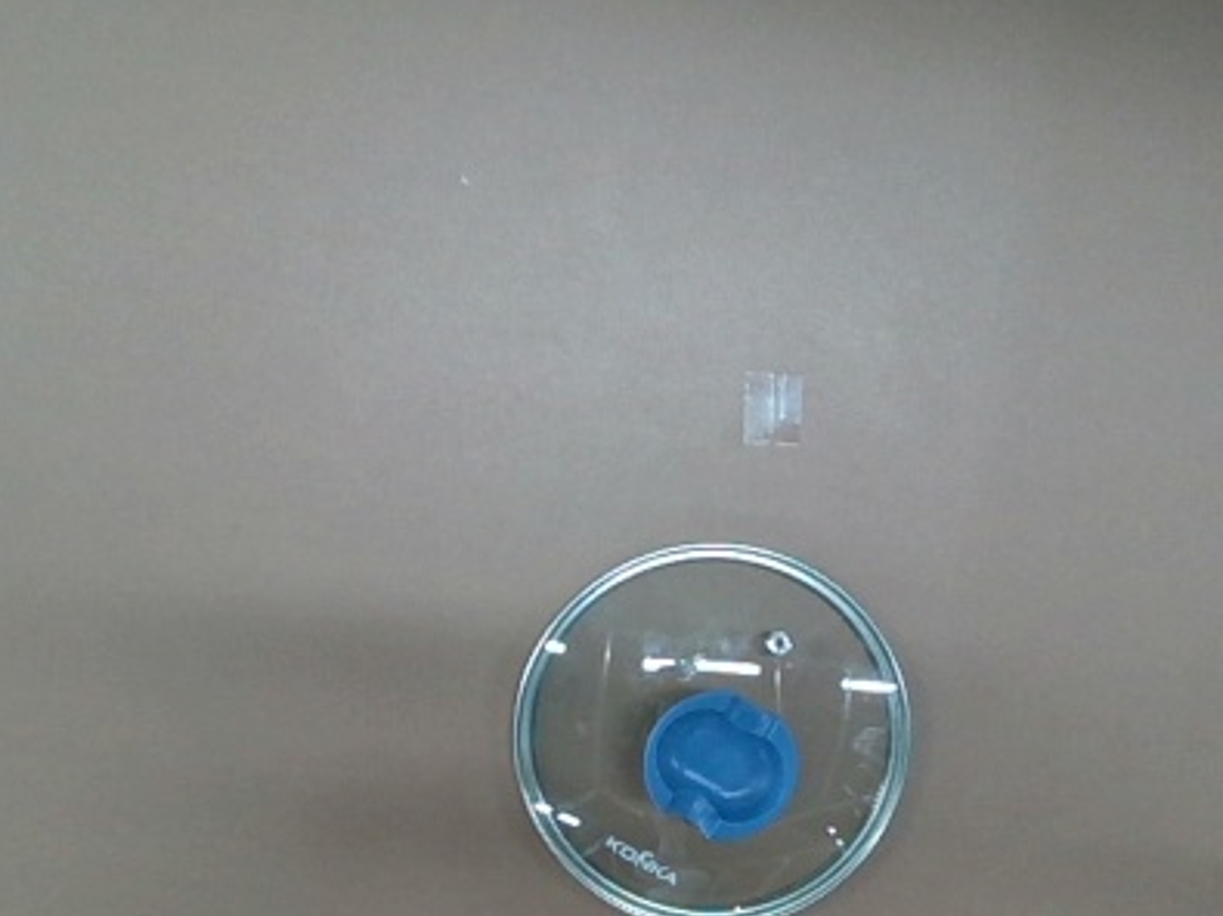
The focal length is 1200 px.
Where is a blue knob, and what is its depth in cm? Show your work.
Location: (722, 759)
Endpoints: (654, 727), (786, 801)
Size in pixels = sqrt((786 - 654)^2 + (801 - 727)^2) = 151 px
Actual size: about 6.0 cm
Depth = focal length * actual size / size in pixels = 1200 * 6.0 / 151 = 47.7 cm
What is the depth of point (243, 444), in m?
0.512
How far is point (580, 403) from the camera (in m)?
0.510
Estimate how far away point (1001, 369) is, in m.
0.508
